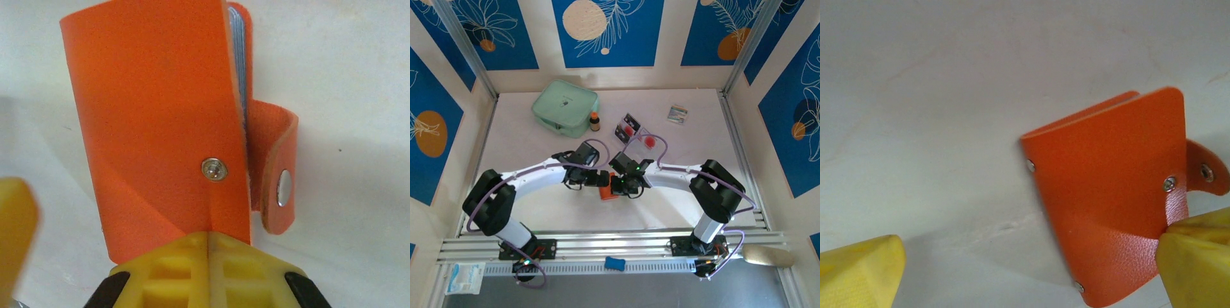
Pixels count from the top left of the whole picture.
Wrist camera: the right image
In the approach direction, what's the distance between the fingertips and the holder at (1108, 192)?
Roughly 0.033 meters.
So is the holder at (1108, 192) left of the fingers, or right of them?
Right.
